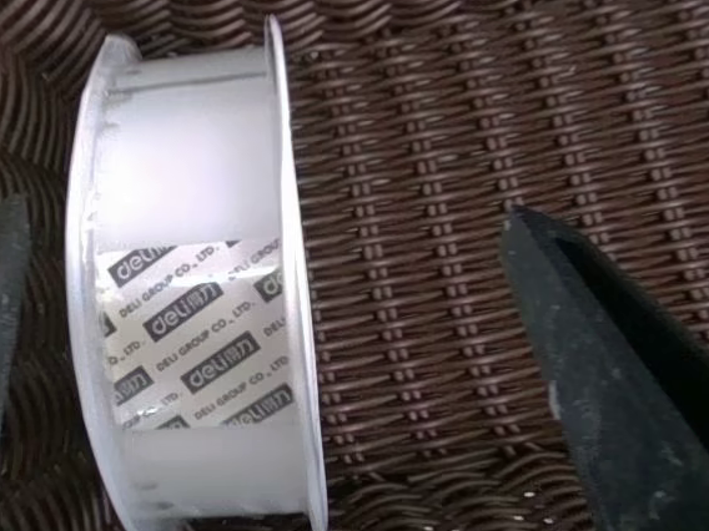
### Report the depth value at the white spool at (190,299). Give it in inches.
Around 5.1 inches

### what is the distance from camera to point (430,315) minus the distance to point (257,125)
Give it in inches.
Around 3.8 inches

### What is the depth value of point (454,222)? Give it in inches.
Around 9.4 inches

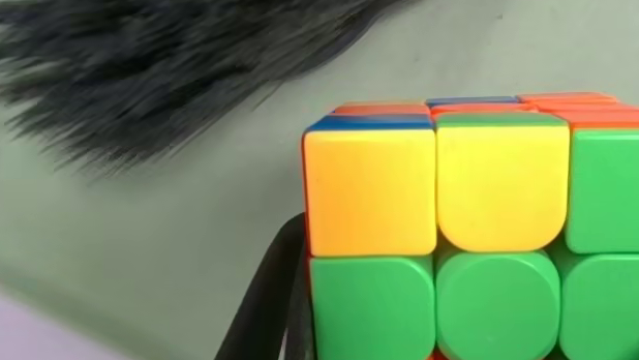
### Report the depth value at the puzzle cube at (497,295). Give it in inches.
Around 4.0 inches

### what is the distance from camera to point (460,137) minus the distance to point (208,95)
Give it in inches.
Around -2.5 inches

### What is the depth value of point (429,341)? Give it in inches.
Around 4.1 inches

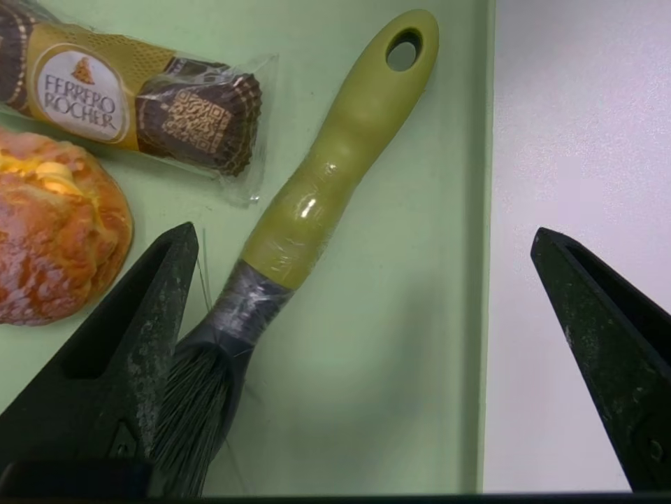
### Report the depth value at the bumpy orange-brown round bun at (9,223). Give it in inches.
Around 5.7 inches

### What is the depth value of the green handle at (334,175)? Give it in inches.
Around 6.5 inches

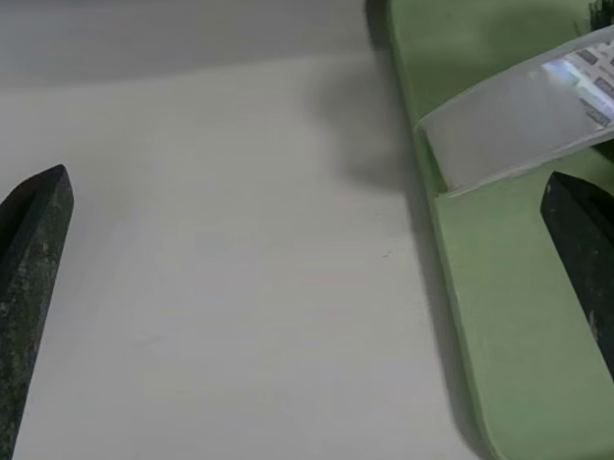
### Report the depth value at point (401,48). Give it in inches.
Around 12.7 inches

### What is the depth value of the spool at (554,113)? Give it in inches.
Around 9.2 inches

